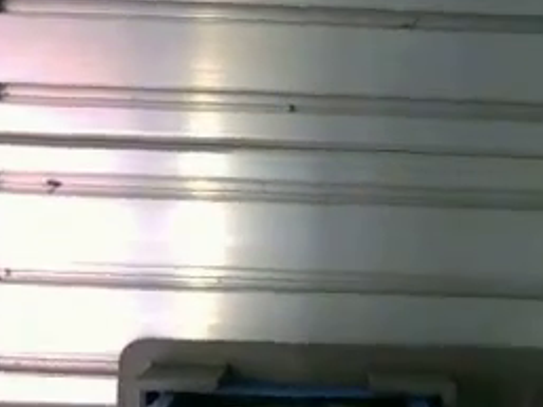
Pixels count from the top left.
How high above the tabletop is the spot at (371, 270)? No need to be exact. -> 0 millimeters.
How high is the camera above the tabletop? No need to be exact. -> 372 millimeters.
